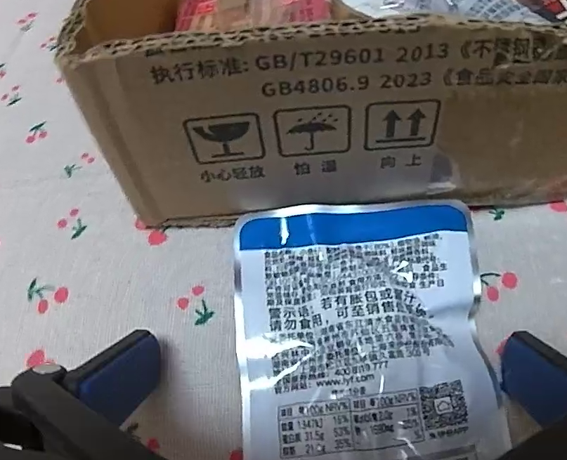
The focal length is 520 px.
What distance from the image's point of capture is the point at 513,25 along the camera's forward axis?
0.359ft

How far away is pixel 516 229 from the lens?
0.167 m

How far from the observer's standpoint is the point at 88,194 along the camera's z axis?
0.189 metres

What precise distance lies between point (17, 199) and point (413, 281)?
0.153 meters

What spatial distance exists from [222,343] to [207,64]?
8.2cm

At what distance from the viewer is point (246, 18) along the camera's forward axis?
0.172 m

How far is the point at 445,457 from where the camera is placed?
0.415 ft

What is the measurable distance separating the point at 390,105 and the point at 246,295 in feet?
0.229

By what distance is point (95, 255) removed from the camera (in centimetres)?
17.5

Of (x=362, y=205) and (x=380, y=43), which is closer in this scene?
(x=380, y=43)

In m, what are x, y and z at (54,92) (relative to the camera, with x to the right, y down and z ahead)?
(-0.109, -0.063, 0.223)

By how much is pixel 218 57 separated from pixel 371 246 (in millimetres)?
75

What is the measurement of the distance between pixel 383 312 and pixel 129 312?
0.080m

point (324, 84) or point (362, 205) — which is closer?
point (324, 84)

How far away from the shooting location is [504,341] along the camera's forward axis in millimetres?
147

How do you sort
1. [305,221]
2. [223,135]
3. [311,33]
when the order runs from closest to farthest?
[311,33] < [223,135] < [305,221]

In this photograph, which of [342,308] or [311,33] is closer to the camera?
[311,33]

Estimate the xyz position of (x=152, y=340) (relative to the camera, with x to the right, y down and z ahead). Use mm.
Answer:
(-38, 31, 143)

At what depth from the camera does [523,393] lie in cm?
11.8

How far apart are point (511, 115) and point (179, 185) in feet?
0.323

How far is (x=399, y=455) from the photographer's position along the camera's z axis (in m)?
0.128

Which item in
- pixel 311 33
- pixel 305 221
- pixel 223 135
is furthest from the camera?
pixel 305 221

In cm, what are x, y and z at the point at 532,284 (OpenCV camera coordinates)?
(8.1, 1.8, 15.6)
